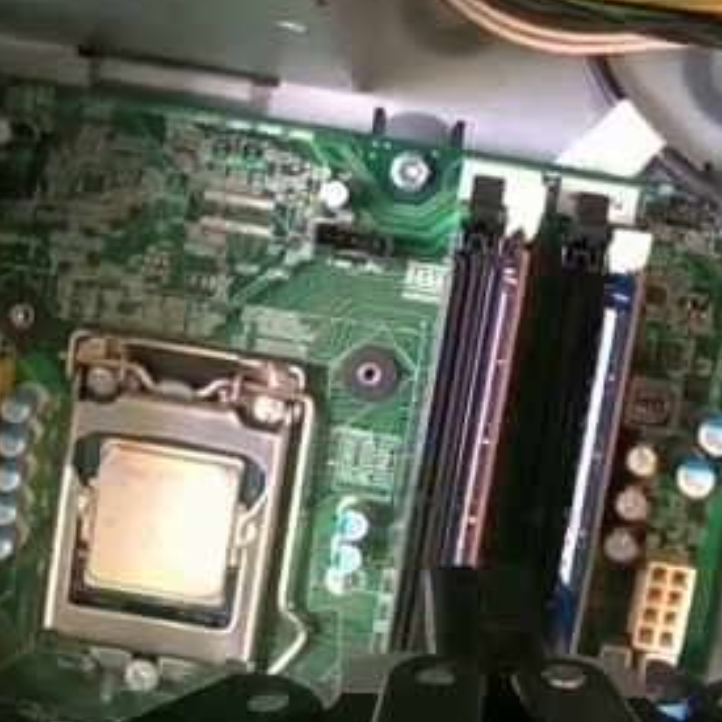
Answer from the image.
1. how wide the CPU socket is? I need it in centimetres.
4.9 centimeters
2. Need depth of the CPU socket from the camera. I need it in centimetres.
21.7 centimeters
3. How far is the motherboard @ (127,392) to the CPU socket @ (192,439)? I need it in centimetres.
1.7 centimeters
